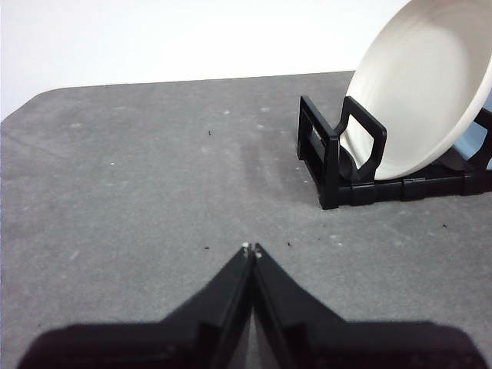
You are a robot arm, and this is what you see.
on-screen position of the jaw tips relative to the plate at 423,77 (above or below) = below
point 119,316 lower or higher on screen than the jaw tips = lower
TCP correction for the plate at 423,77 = 175 millimetres right / 49 millimetres up
